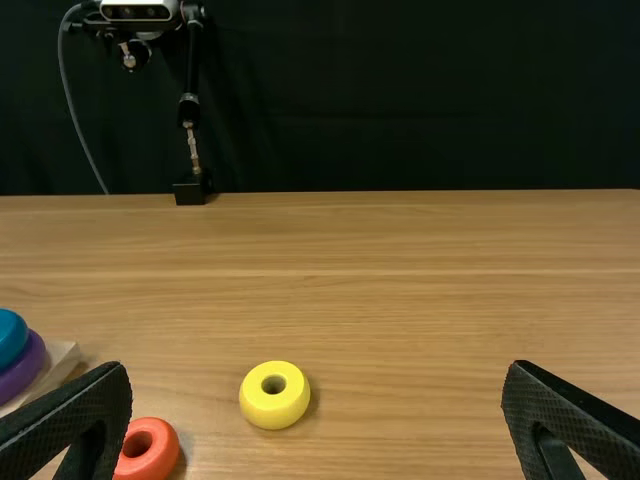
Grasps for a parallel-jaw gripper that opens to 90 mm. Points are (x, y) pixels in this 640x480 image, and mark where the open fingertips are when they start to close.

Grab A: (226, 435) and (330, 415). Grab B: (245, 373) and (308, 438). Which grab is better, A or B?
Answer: B

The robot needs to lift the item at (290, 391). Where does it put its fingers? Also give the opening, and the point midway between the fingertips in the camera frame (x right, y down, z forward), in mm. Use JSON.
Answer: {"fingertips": [[226, 411], [325, 393]], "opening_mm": 70, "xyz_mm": [-26, 114, 273]}

